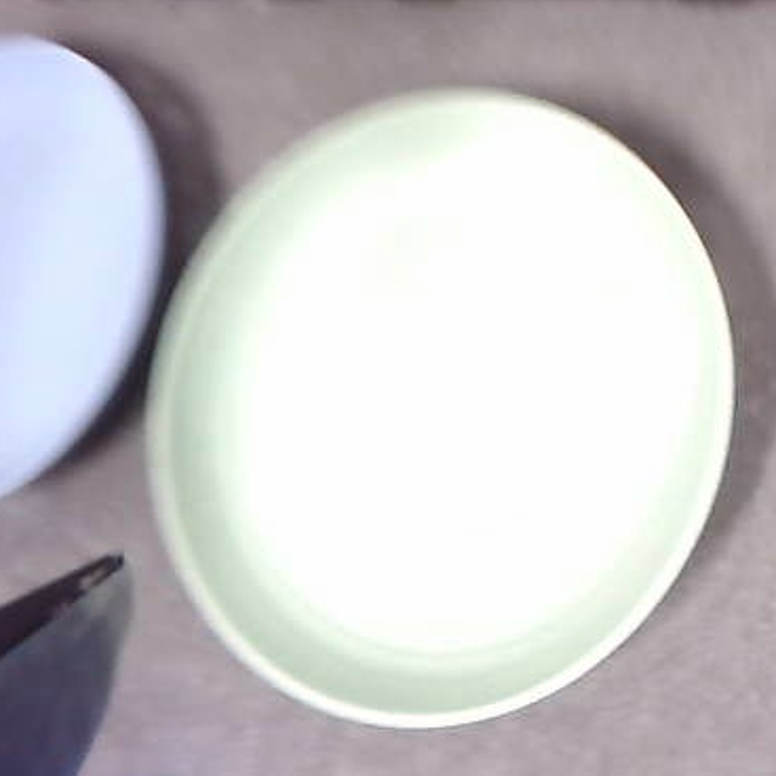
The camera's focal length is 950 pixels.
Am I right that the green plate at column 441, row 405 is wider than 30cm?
Nope.
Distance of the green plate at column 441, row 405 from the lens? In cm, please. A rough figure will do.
32cm.
